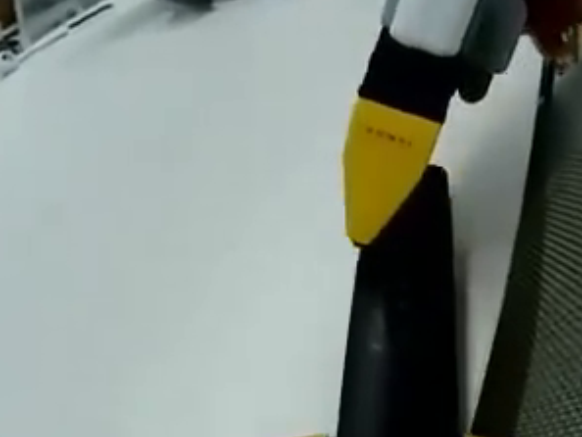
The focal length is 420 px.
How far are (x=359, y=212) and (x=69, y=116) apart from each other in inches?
14.98

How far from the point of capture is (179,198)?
23.6 centimetres

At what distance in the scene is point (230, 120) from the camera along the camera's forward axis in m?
0.285

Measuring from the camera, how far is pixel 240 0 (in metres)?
0.530

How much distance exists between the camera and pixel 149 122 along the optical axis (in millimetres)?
315

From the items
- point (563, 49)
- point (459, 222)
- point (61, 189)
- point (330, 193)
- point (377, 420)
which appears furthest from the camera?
point (61, 189)

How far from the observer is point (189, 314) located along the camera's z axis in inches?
6.99

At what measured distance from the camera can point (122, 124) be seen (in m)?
0.329

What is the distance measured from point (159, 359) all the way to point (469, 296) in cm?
13.0

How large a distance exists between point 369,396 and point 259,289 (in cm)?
8.1

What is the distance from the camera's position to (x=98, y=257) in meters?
0.219

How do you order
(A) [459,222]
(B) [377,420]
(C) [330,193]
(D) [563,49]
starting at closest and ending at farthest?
(B) [377,420]
(D) [563,49]
(A) [459,222]
(C) [330,193]

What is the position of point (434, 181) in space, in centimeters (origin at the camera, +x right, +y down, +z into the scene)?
(5.9, -1.6, 16.4)

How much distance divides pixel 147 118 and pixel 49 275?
0.502 feet

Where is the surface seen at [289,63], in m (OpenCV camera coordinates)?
(-0.006, -0.129, 0.333)

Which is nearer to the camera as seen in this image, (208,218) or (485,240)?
(485,240)

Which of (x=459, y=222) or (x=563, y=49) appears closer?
(x=563, y=49)

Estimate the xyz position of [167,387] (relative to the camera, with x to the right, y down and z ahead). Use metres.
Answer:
(-0.054, 0.066, 0.155)

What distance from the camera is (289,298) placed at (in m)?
0.170

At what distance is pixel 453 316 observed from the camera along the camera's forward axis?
0.402 feet

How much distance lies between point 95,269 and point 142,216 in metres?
0.042

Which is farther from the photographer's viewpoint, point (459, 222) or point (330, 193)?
point (330, 193)

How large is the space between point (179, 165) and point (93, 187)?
0.072 m
